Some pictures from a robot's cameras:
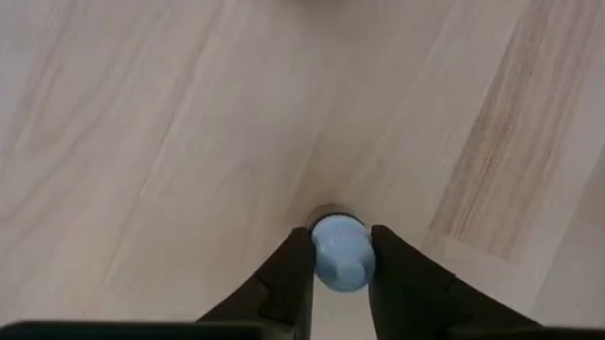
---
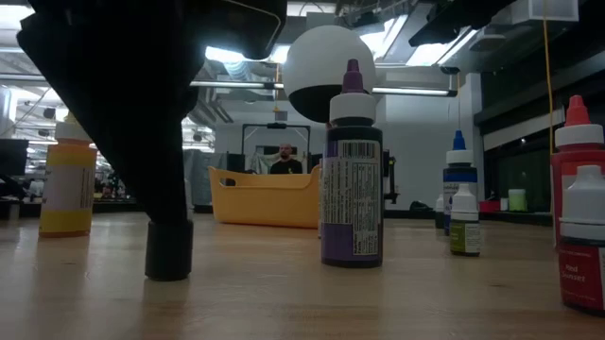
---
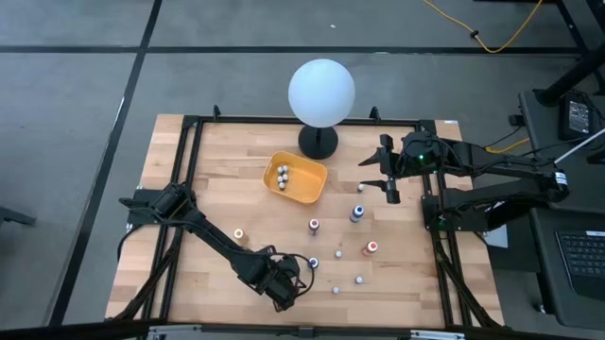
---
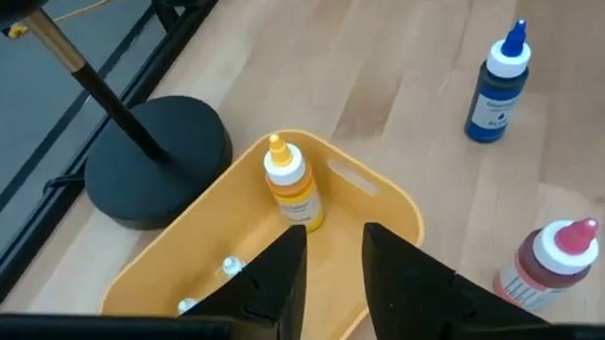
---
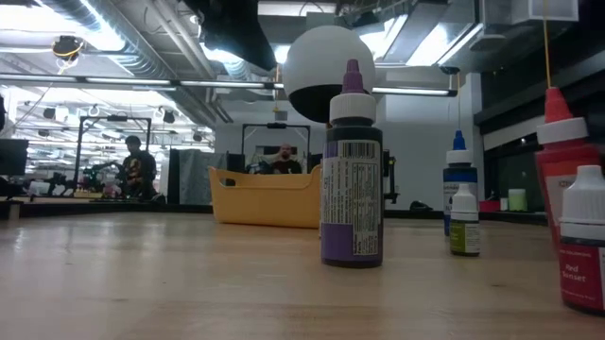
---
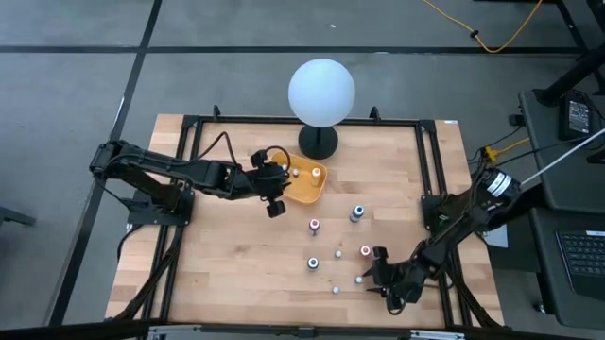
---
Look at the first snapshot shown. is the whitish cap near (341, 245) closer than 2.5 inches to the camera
no
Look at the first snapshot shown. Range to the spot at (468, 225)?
Close to 5.3 inches.
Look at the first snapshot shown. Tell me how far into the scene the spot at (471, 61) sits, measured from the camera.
Somewhere near 5.2 inches.
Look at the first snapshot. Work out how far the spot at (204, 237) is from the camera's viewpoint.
Somewhere near 4.9 inches.
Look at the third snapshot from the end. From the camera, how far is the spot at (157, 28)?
It's 76.4 inches away.
